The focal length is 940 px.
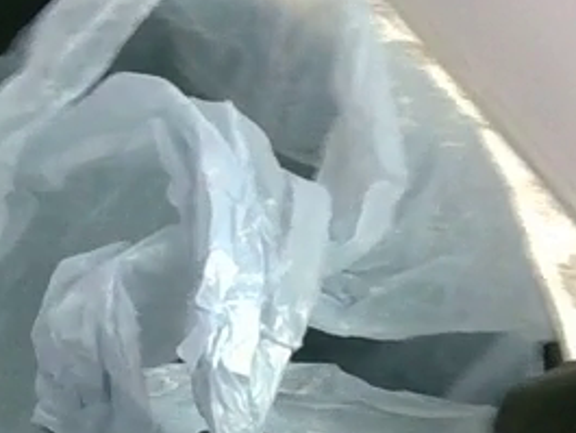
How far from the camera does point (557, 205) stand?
68.6cm

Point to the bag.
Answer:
[174, 227]

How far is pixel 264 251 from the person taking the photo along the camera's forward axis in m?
0.137

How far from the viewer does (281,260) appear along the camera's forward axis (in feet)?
0.459

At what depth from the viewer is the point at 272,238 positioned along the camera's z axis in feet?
0.464

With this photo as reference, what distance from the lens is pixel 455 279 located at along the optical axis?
18.8 cm

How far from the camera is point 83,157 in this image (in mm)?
165

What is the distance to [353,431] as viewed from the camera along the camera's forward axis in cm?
17.0

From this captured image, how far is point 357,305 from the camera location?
6.86 inches
